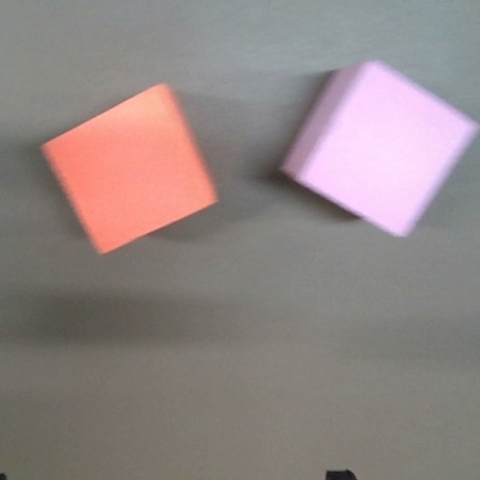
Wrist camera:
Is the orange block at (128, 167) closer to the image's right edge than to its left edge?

no

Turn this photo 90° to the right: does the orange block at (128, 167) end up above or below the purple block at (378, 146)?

above

